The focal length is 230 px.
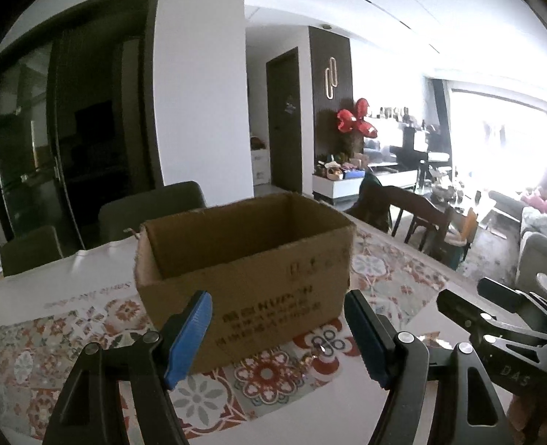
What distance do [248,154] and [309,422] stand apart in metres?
1.477

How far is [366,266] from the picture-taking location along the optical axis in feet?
1.337

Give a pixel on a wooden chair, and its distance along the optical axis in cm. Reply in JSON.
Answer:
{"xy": [420, 212], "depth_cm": 58.1}

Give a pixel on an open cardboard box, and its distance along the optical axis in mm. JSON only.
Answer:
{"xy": [251, 278], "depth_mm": 196}

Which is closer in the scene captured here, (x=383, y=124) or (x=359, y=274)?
(x=359, y=274)

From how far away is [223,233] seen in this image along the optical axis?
32.5cm

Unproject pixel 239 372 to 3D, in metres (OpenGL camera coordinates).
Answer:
(-0.042, -0.180, -0.226)

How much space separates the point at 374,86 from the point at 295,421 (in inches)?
141.28

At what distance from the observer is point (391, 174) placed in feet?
9.250

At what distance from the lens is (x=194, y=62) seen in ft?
3.470

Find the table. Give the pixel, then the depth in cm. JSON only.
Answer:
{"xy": [335, 397], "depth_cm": 18.6}

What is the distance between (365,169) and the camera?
2650 mm

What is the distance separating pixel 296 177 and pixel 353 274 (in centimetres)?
283.0

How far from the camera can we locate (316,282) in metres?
0.237

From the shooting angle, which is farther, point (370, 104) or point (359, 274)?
point (370, 104)

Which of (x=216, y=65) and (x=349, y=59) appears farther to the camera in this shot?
(x=349, y=59)

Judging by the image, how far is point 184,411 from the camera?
6.69 inches

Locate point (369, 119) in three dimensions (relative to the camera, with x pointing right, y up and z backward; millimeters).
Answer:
(1323, 1452, -2706)

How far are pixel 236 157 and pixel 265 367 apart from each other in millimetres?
1365

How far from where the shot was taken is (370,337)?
3.01 inches

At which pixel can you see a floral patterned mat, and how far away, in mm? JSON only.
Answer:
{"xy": [270, 385], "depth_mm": 209}
